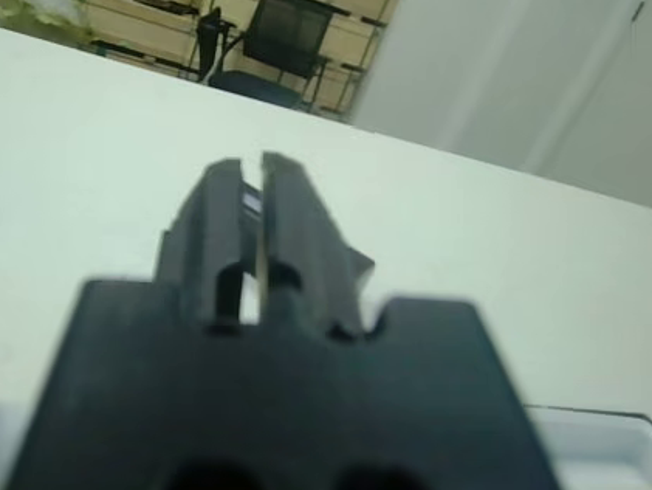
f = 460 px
(1) Camera-to-point at (x=463, y=270) range? In meters, please.
Solution: 0.39
(2) distance from camera to the point at (x=72, y=231)? In meters, please.
Solution: 0.24
(3) Work out how far the point at (x=352, y=107) is from the camera's viewpoint. In meters, please.
Solution: 3.00
(4) distance from camera to the point at (x=132, y=17)? In meters, please.
Solution: 2.30
(5) distance from camera to the point at (x=380, y=44)? In meters, please.
Solution: 2.84
(6) Please compare the point at (x=606, y=207) and the point at (x=92, y=10) and say which is nearer to the camera.
Solution: point at (x=606, y=207)
